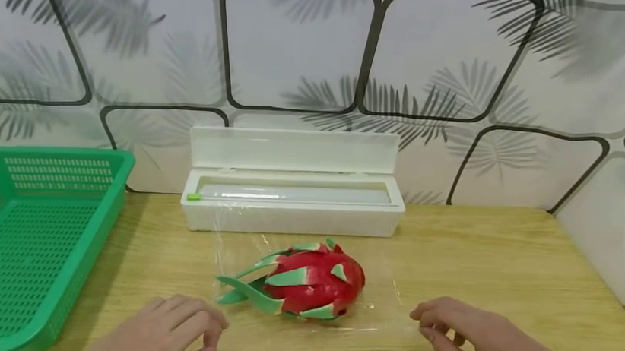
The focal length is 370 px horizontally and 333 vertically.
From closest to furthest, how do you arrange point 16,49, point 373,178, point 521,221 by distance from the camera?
point 16,49 → point 373,178 → point 521,221

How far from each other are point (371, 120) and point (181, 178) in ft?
1.116

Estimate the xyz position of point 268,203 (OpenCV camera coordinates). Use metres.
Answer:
(-0.067, 0.047, 0.545)

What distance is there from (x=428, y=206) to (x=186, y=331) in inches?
19.66

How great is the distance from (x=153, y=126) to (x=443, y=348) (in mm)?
503

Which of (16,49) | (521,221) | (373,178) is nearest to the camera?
(16,49)

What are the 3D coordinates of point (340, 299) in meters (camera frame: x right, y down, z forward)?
(0.032, 0.163, 0.438)

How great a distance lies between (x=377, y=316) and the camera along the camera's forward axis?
0.495m

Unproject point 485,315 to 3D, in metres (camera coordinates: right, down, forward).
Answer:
(0.164, 0.148, 0.365)

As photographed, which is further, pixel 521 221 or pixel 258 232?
pixel 521 221

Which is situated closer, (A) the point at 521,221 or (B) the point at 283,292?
(B) the point at 283,292

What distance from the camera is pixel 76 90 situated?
0.491 m

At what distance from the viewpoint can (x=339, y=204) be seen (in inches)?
22.03

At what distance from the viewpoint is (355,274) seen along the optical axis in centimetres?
46.3

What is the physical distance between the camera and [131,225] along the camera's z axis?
579 mm

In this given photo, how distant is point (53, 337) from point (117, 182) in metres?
0.227

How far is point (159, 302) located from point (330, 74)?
1.256 ft

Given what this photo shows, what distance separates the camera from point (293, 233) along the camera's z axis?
54.8 cm

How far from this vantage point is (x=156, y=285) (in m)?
0.494

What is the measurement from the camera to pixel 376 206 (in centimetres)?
56.9

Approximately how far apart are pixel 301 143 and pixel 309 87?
10.9 centimetres

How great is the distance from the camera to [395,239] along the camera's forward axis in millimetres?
603
